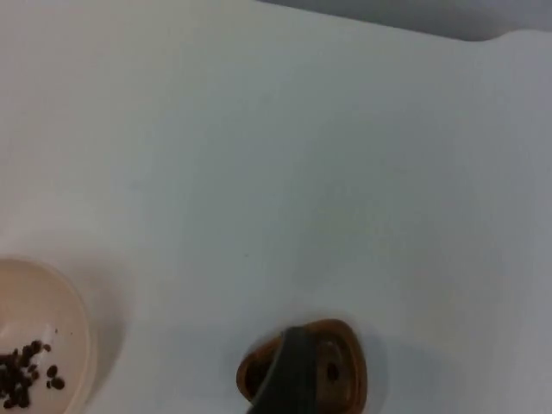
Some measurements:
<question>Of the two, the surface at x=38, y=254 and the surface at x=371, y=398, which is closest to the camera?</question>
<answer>The surface at x=371, y=398</answer>
